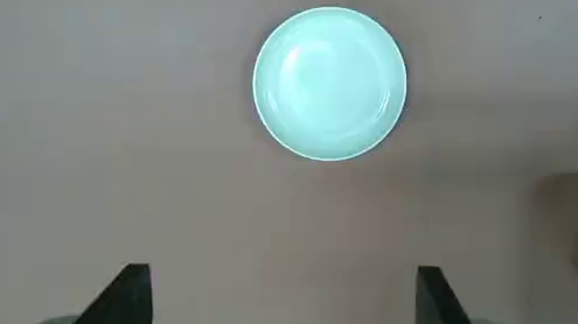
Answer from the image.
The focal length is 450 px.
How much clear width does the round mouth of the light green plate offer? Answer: 18 cm
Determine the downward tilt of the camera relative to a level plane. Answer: 77°
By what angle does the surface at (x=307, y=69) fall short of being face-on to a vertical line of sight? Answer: 3°
